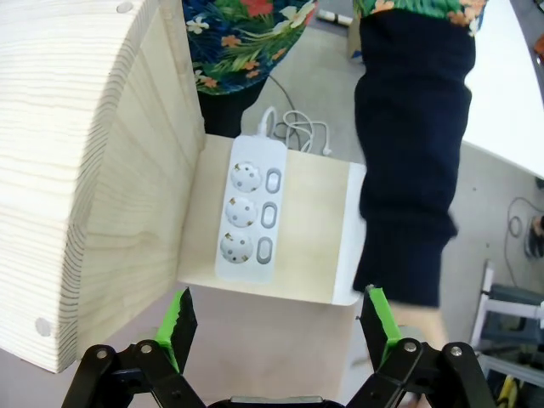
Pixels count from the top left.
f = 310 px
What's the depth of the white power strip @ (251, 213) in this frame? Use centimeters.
I'd say 36.1 cm.
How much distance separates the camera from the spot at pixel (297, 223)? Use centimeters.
Somewhere near 40.7 cm.
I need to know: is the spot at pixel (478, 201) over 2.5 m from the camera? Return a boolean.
False
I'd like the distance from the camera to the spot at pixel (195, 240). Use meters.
About 0.390 m.
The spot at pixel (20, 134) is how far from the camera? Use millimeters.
Roughly 98 mm.
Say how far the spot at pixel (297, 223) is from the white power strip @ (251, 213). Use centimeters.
7.5 cm
